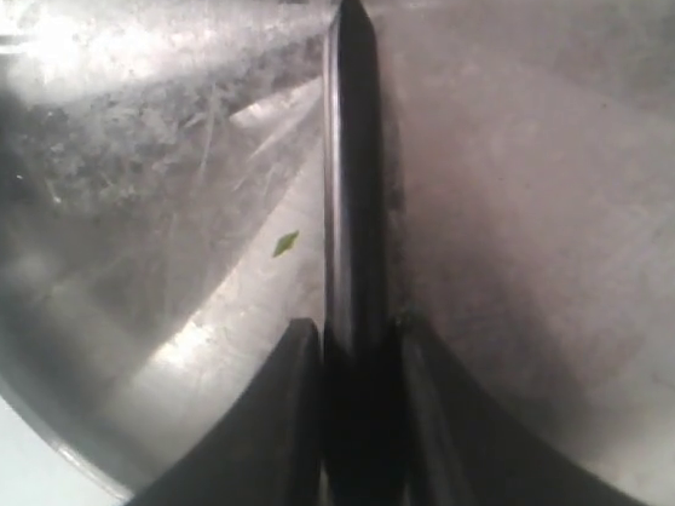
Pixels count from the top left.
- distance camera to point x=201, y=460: 7.8 cm
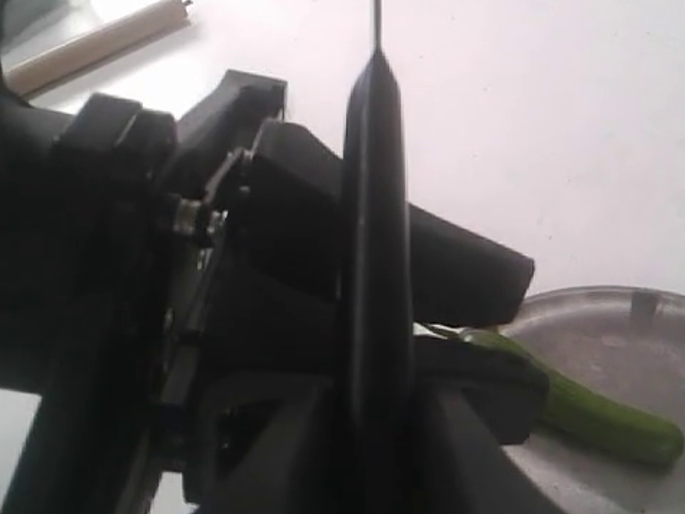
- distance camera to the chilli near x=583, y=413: 39.1 cm
